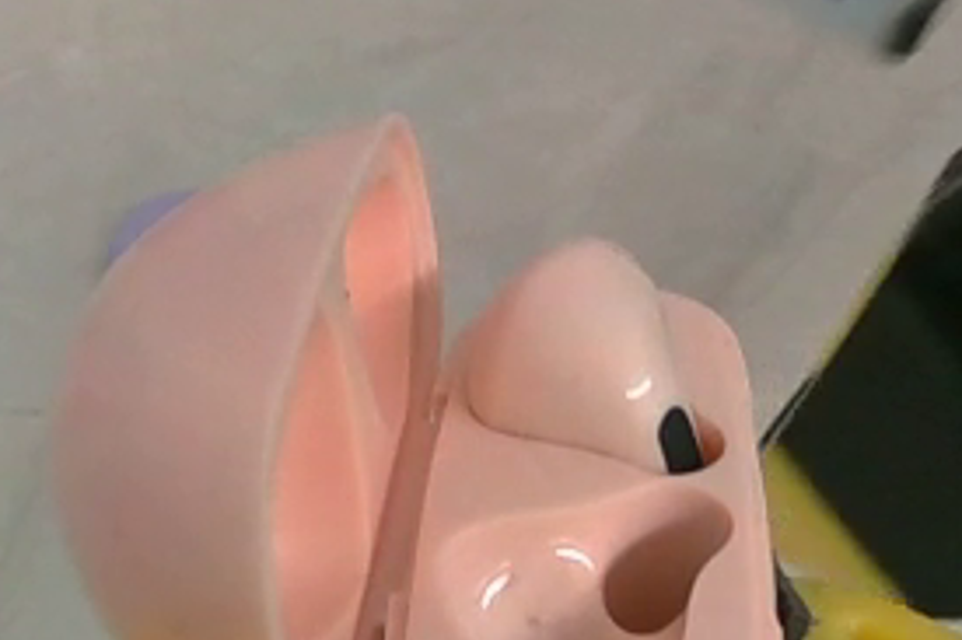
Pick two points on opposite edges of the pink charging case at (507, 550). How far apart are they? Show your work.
Physical size ≈ 3.5 cm
Endpoints: (75, 550), (767, 550)
Size in the image = 767 - 75 = 692 px
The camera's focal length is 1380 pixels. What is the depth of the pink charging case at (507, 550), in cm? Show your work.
Distance from the camera = focal length × physical size / size in the image = 1380 × 3.5 / 692 = 7.0 cm
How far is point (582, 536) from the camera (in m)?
0.076
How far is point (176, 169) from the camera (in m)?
0.465
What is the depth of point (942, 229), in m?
0.191
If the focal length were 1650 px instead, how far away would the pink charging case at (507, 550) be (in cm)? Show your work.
Distance from the camera = focal length × physical size / size in the image = 1650 × 3.5 / 692 = 8.3 cm
